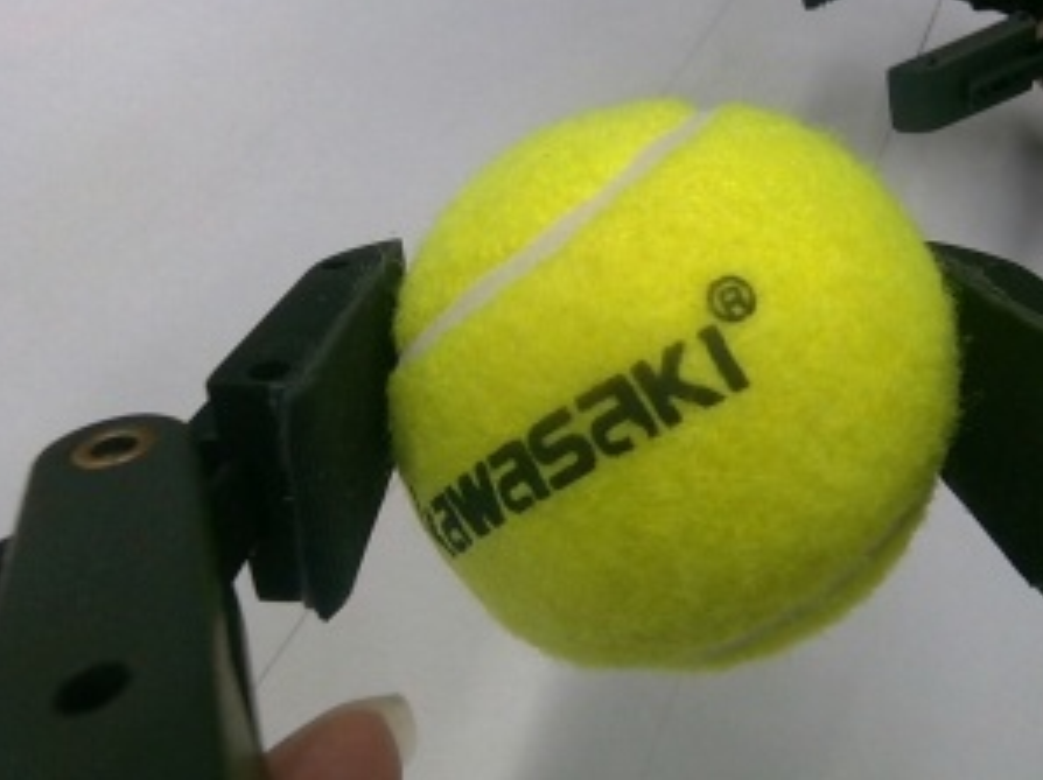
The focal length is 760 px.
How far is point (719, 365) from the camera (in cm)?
7.2
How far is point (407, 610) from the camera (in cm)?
19.4
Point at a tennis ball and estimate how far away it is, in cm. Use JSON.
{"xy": [673, 386], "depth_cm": 7.3}
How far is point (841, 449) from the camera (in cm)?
7.5
